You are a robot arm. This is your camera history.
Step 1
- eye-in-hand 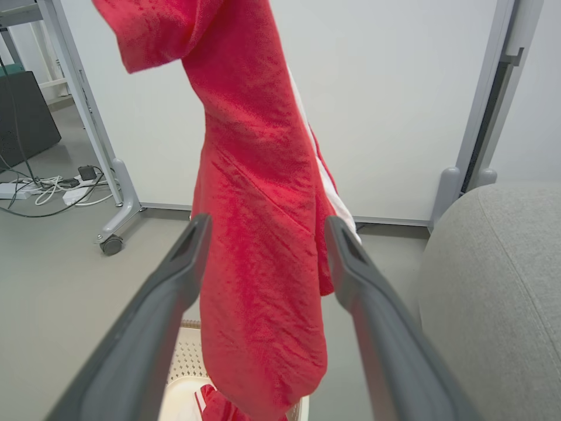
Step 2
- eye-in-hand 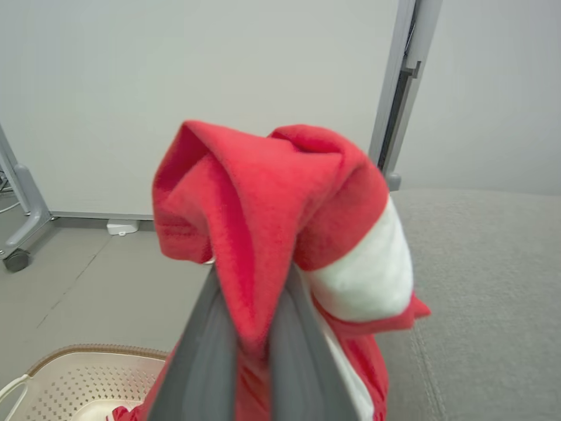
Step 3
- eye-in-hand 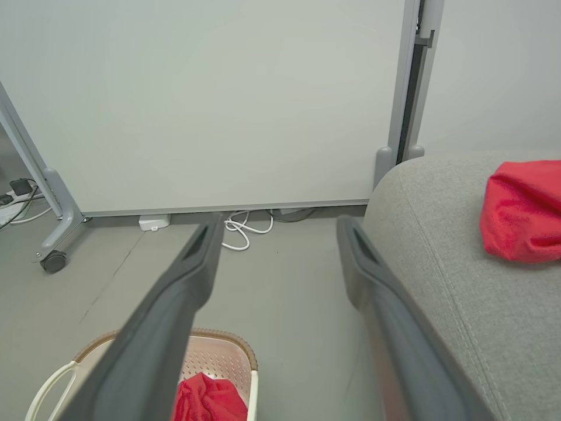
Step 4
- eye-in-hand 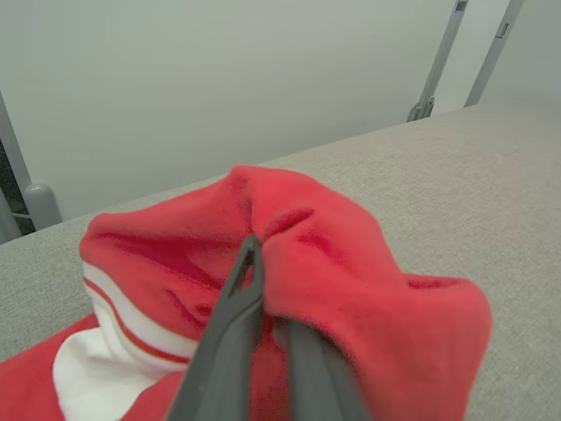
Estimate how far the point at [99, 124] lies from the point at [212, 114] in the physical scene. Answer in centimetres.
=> 19.1
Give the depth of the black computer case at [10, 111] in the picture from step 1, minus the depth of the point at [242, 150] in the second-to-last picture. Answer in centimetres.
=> 69.2
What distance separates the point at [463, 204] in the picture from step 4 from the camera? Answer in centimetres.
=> 36.6
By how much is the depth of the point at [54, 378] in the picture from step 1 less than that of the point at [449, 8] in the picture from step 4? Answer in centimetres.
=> 37.7
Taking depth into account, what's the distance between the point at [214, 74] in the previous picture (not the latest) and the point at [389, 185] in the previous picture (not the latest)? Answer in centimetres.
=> 46.6
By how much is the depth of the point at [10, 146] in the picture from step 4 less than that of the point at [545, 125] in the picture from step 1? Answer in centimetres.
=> 14.5
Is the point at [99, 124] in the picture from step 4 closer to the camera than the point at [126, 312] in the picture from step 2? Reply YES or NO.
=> YES.
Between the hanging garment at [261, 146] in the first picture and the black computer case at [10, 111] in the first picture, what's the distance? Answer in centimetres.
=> 204.5
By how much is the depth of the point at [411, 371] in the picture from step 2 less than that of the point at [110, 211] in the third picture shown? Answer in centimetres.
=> 64.8
